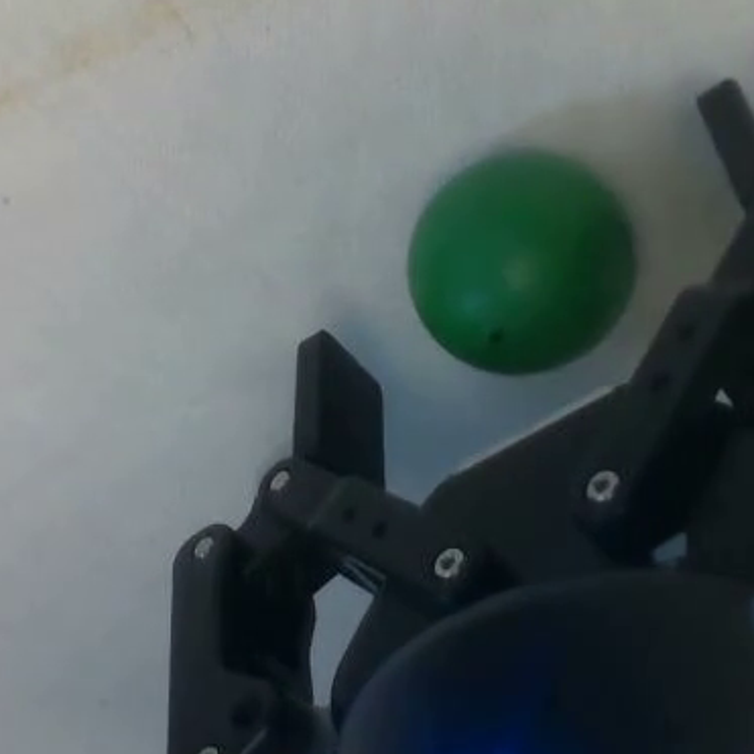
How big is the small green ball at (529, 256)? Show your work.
Physical size ≈ 4.2 cm
Endpoints: (442, 344), (602, 183)
Apparent size = √((602 − 442)² + (344 − 183)²) = 227 px
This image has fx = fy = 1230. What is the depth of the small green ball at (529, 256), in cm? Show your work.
Distance = focal length × physical size / apparent size = 1230 × 4.2 / 227 = 22.8 cm
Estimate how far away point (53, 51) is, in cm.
25.2
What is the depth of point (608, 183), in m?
0.247
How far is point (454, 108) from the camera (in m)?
0.243
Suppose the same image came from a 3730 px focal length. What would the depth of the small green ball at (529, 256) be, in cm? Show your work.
Distance = focal length × physical size / apparent size = 3730 × 4.2 / 227 = 69.0 cm
